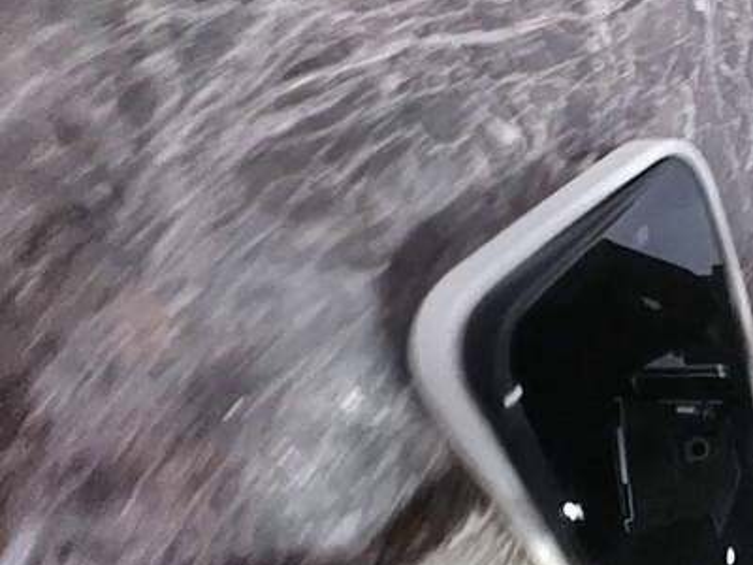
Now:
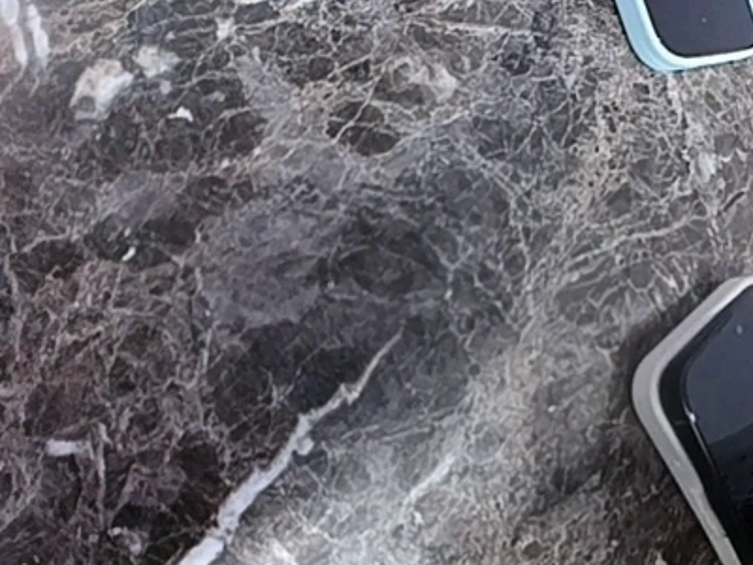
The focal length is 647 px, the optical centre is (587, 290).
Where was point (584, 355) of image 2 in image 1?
[309, 286]
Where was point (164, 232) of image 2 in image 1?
out of view
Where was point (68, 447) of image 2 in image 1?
out of view
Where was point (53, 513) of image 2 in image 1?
out of view
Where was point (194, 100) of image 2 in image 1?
out of view
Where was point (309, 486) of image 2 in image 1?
out of view
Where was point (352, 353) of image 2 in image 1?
out of view
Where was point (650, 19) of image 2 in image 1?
out of view
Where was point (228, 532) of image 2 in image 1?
out of view
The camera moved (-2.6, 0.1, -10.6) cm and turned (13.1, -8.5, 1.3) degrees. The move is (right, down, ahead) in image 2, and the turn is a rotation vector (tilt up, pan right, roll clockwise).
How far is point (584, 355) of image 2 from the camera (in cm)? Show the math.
Match in image 1: (309, 286)
Lens distortion: too large to triangulate
Depth ≈ 19.7 cm
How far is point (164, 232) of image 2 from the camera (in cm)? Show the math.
Match in image 1: out of view, so can't triangulate
Depth ≈ 12.5 cm
